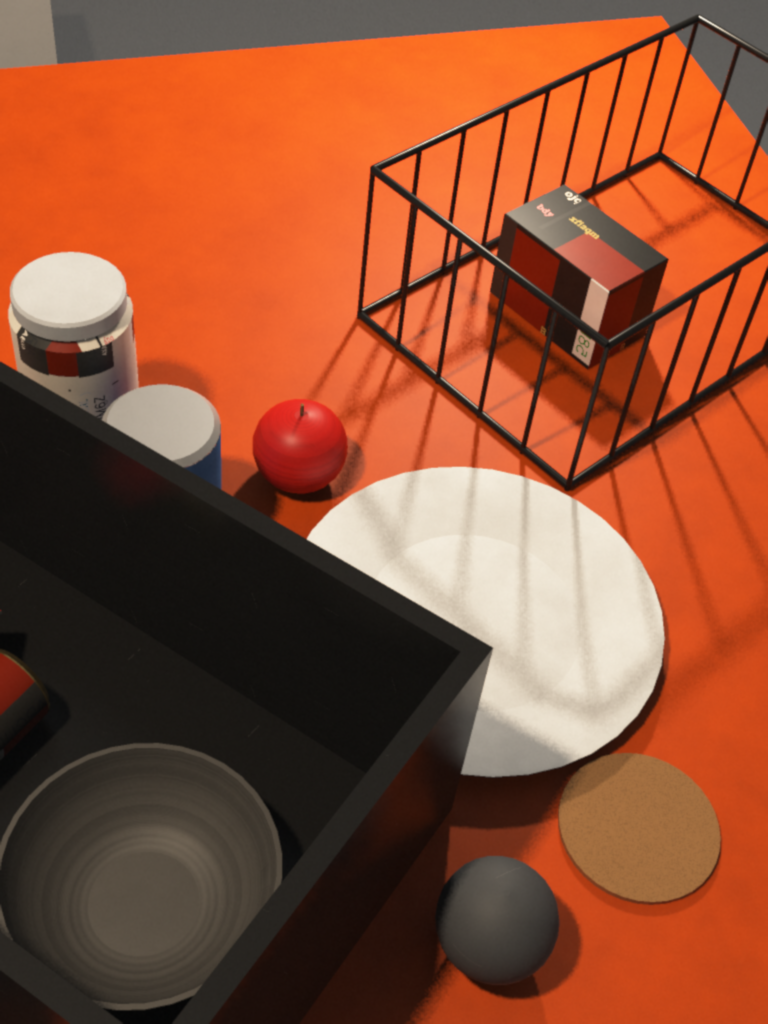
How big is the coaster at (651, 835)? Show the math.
Real size ≈ 9.6 cm
Edge pixels: (564, 791), (713, 866)
Size in the image = √((713 - 564)² + (866 - 791)²) = 167 px
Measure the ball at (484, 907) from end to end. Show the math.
Real size ≈ 6.5 cm
Edge pixels: (452, 875), (542, 965)
Size in the image = √((542 - 452)² + (965 - 875)²) = 127 px
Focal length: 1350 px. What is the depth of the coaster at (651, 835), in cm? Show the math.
Distance from the camera = focal length · real size / size in the image = 1350 · 9.6 / 167 = 77.6 cm
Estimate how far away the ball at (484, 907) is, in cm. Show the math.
Distance from the camera = focal length · real size / size in the image = 1350 · 6.5 / 127 = 69.1 cm
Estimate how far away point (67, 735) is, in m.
0.814
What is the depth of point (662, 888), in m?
0.781
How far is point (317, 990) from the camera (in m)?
0.716
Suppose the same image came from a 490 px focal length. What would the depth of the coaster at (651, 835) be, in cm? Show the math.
Distance from the camera = focal length · real size / size in the image = 490 · 9.6 / 167 = 28.2 cm
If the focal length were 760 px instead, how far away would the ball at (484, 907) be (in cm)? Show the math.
Distance from the camera = focal length · real size / size in the image = 760 · 6.5 / 127 = 38.9 cm
